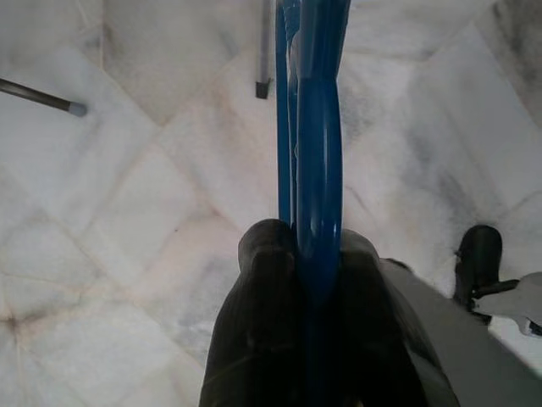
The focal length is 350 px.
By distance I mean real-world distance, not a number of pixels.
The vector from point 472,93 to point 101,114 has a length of 27.4in.
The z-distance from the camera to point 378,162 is 25.0in.
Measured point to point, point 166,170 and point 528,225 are 26.6in apart.
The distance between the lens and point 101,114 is 26.3in.
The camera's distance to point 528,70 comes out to 24.0in.
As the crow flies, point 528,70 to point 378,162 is 12.1in.
